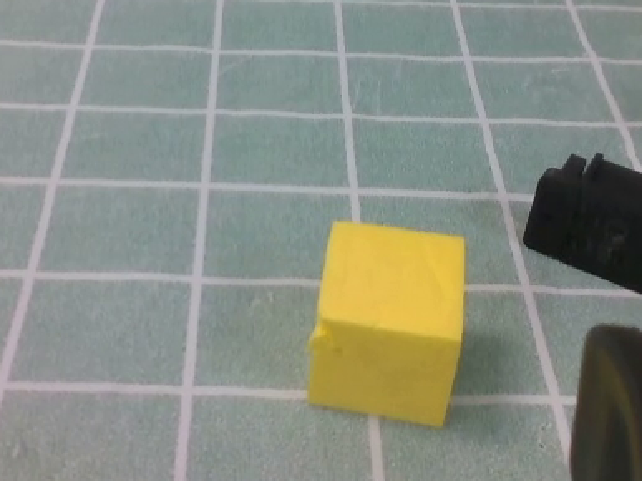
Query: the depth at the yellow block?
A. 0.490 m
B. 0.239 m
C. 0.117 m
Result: B
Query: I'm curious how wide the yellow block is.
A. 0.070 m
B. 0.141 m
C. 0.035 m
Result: C
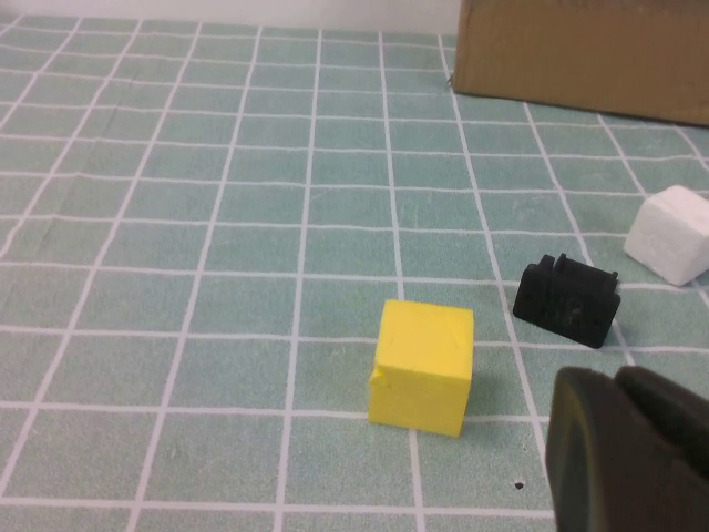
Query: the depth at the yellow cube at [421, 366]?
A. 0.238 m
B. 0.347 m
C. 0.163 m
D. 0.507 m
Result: A
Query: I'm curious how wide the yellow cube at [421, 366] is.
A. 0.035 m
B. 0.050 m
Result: A
